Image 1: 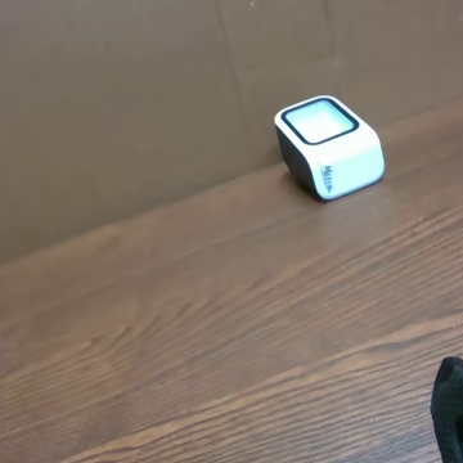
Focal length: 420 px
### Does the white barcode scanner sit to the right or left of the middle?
right

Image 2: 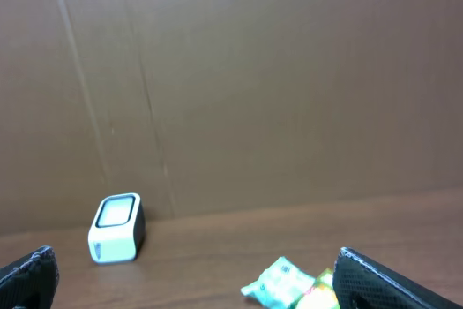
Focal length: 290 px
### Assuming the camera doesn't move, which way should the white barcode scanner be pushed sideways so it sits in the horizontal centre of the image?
right

